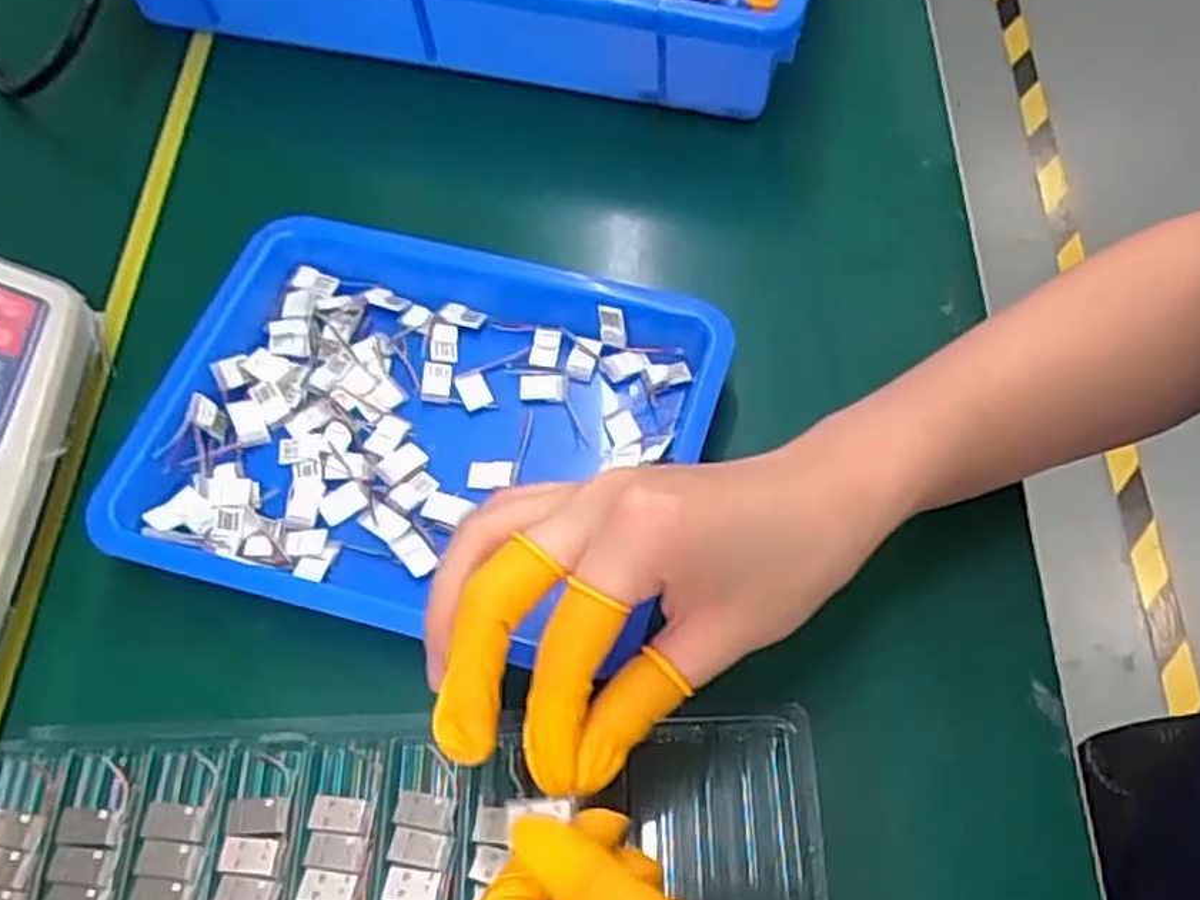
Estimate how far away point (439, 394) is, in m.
0.368
